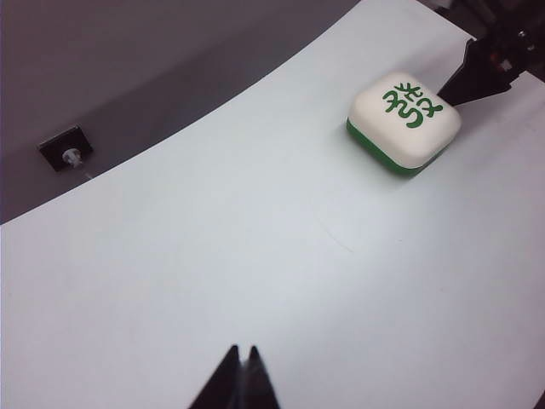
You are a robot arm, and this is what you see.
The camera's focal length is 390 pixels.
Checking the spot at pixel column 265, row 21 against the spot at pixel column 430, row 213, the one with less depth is the spot at pixel column 430, row 213.
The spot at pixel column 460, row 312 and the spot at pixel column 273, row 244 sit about 18.9 cm from each other.
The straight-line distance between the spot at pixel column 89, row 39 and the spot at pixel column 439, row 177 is 60.0 cm.
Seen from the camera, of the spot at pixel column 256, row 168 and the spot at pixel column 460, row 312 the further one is the spot at pixel column 256, row 168.
